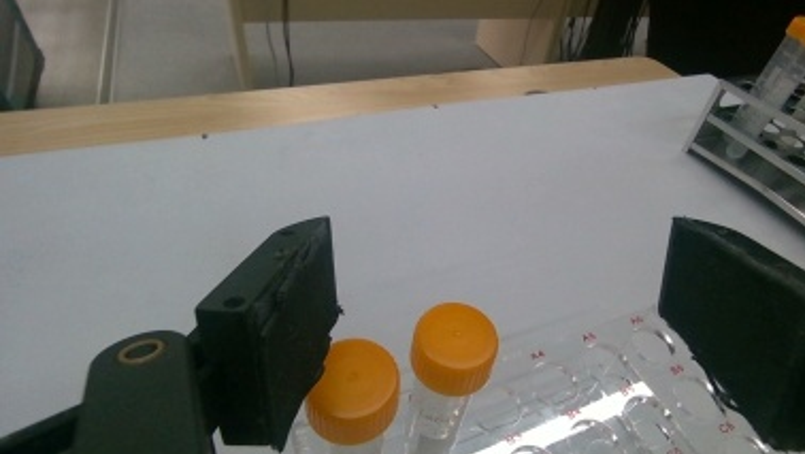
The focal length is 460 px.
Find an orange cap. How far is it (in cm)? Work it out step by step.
Pixel: (456, 339)
Edges: (438, 392), (467, 305)
Span in pixels = sqrt((467 - 438)^2 + (392 - 305)^2) = 92 px
True span ≈ 2.2 cm
Distance = focal length * true span / span in pixels = 460 * 2.2 / 92 = 11.0 cm
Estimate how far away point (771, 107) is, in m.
0.365
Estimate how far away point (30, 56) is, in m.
1.454
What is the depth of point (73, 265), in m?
0.256
